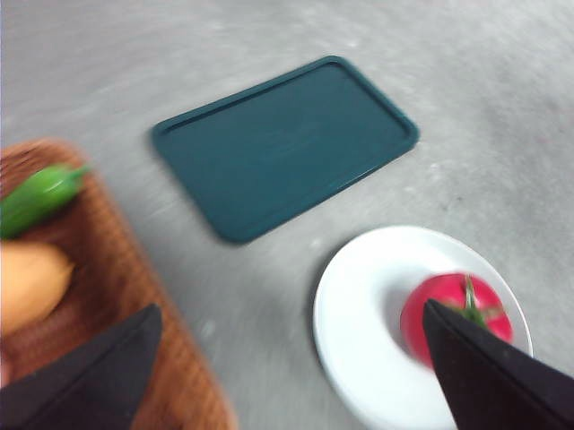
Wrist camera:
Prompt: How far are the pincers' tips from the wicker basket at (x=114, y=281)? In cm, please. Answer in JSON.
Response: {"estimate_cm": 23.4}

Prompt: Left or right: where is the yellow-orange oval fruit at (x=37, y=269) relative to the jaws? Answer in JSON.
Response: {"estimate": "left"}

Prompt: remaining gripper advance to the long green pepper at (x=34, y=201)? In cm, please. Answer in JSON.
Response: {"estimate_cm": 17.9}

